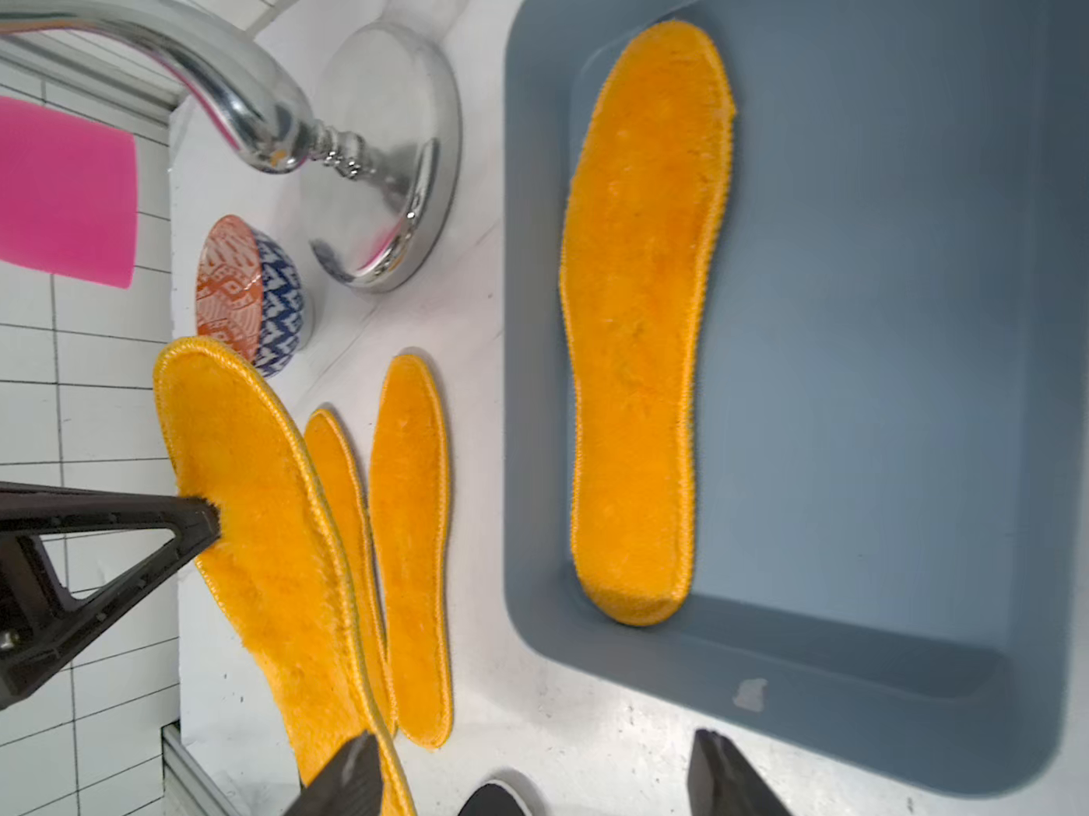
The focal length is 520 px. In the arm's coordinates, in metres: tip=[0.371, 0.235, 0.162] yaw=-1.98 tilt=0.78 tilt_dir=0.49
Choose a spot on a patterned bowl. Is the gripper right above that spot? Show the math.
Patterned bowl: at (253, 313)
Spot straight below the gripper: (762, 603)
Error right in the image ≈ -0.320 m
Error up in the image ≈ 0.146 m
Image right, in the arm's axes = (cos(yaw), sin(yaw)) = (cos(-1.98), sin(-1.98)) = (-0.398, -0.917)
Image up, in the arm's axes = (-sin(yaw), cos(yaw)) = (0.917, -0.398)
Move = error right × image right + error up × image up = -0.320 × (-0.398, -0.917) + 0.146 × (0.917, -0.398) = (0.261, 0.235) m
New position = tip + move = (0.371, 0.235) + (0.261, 0.235) = (0.632, 0.470) m
Length of the move = √(0.261² + 0.235²) = 0.351 m
Lined up (within 0.02 m)? 0.351 ≥ 0.02, so no
